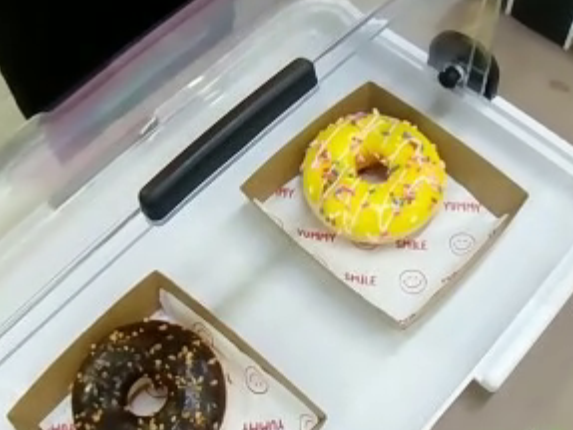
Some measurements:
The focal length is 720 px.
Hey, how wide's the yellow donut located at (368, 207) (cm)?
9.0 centimetres or so.

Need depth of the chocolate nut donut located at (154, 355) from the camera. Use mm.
About 408 millimetres.

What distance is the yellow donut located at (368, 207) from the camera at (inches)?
Its depth is about 17.8 inches.

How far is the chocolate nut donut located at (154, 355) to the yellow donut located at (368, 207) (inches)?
Best guess: 6.3 inches.

